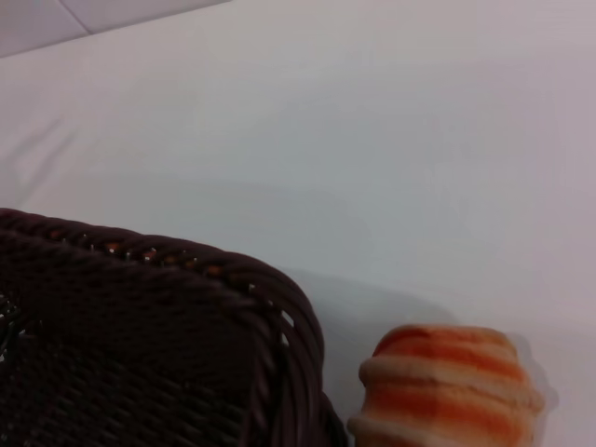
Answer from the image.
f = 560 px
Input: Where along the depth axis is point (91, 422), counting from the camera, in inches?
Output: Looks like 11.5 inches.
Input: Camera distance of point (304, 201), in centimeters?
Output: Roughly 31.7 centimeters.
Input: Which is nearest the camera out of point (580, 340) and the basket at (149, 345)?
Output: Point (580, 340) sits closer.
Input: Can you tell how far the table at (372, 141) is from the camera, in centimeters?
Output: Its depth is about 31.8 centimeters.
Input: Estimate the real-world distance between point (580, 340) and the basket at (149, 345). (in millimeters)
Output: 193 millimeters or so.
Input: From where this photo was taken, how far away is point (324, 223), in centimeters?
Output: I'd say 30.2 centimeters.
